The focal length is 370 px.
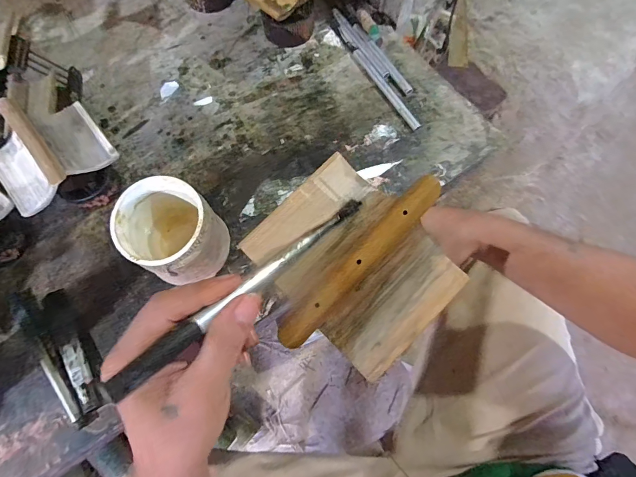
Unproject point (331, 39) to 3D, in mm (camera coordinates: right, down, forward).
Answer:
(21, -317, 587)

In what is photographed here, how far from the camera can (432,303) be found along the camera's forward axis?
295 millimetres

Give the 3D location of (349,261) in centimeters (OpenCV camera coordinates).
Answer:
(2.2, 1.7, 26.1)

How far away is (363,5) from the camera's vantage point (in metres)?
0.59

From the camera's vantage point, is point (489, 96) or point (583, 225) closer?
point (489, 96)

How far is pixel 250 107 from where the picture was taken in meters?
0.56

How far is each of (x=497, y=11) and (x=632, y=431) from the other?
3.359ft

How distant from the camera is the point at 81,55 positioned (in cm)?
58.2

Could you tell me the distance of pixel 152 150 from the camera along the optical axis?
21.14 inches

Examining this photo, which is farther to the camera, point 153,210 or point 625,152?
point 625,152

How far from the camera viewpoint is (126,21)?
600mm

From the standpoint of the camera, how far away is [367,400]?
921 mm

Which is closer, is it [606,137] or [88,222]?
[88,222]

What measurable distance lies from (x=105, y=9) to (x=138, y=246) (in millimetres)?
452

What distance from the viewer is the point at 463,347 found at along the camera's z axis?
50.1 cm

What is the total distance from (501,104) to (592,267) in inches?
25.09

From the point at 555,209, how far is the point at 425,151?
1.915 ft

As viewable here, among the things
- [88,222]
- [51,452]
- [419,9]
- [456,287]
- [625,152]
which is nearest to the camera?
[456,287]

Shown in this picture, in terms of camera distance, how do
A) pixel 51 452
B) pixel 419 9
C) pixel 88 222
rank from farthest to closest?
pixel 419 9 → pixel 88 222 → pixel 51 452

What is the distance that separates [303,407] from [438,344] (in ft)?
1.68

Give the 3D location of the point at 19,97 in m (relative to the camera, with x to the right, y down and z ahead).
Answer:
(-0.377, -0.178, 0.467)

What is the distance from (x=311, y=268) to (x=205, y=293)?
9.0 centimetres

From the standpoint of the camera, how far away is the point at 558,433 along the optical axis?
429 mm
